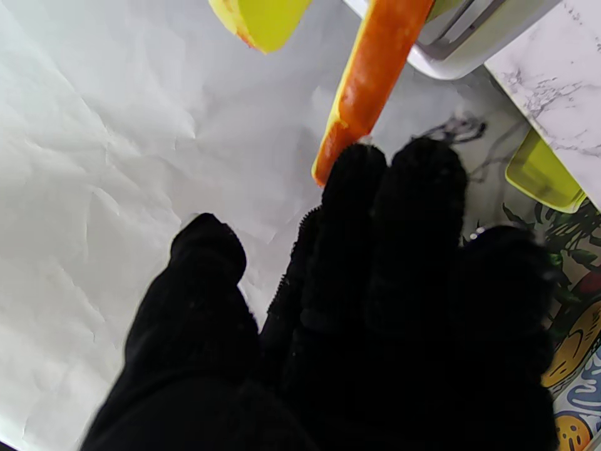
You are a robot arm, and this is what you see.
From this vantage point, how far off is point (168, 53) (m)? 0.637 m, roughly.
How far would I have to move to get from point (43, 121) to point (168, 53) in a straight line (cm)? Approximately 25.9 cm.
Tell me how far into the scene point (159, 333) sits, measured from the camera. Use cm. It's 8.5 cm away.
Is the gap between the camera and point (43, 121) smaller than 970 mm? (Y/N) Y
